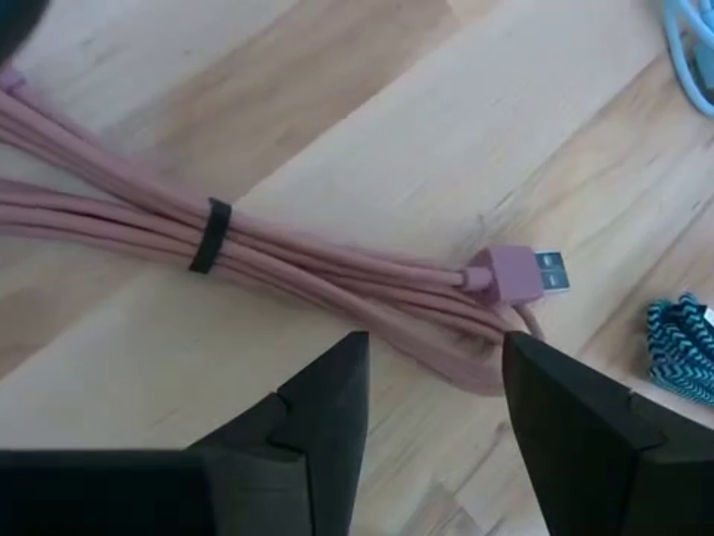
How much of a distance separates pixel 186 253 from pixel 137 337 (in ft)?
0.068

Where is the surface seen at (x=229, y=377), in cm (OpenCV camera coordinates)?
(-2.9, 2.6, 11.5)

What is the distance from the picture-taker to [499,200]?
135 millimetres

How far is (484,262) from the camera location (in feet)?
0.419

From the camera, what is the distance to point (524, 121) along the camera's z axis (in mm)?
136

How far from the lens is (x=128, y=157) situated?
106 mm

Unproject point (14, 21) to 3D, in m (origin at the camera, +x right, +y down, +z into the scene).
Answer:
(-0.066, -0.047, 0.098)

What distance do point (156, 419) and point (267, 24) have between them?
93 millimetres

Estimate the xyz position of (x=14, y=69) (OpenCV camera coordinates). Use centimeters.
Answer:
(-6.7, -3.9, 9.9)

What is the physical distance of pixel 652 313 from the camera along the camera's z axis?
14.9cm

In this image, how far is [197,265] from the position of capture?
0.358 ft

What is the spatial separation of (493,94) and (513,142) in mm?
15

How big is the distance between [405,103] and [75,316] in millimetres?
91

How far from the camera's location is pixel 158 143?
108 mm

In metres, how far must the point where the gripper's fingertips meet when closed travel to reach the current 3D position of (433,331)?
0.022

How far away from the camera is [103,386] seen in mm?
107

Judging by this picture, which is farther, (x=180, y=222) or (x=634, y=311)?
(x=634, y=311)

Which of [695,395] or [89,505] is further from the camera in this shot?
[695,395]

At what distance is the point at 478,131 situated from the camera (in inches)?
5.19

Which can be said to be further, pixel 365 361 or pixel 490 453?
pixel 490 453

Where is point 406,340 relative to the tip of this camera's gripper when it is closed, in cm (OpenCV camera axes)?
(-0.6, -0.1, 1.8)

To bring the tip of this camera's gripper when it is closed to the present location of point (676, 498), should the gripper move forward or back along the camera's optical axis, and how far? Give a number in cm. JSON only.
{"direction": "back", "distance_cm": 6.0}

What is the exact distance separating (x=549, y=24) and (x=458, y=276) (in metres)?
0.081

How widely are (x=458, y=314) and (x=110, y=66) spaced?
0.099 metres

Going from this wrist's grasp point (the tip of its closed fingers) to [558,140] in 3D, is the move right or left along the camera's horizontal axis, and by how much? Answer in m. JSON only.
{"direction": "right", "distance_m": 0.042}

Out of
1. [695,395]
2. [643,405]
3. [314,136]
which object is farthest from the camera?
[695,395]

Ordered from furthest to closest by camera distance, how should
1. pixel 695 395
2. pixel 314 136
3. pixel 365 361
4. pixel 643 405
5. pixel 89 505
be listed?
pixel 695 395 → pixel 314 136 → pixel 365 361 → pixel 643 405 → pixel 89 505
